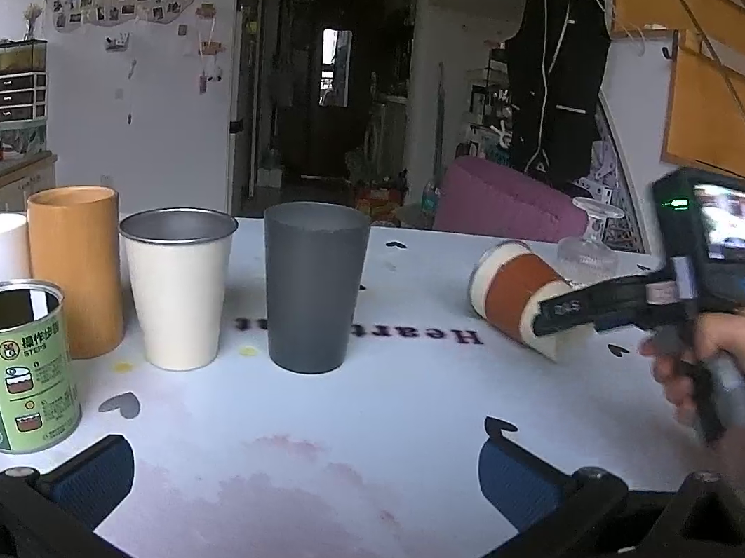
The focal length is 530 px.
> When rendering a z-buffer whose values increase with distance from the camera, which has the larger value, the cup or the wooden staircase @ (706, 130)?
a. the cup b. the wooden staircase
b.
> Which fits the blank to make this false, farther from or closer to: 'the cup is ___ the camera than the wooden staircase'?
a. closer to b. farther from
b.
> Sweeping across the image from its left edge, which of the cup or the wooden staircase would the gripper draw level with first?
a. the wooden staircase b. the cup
b.
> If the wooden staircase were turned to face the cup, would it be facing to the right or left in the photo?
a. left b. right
a.
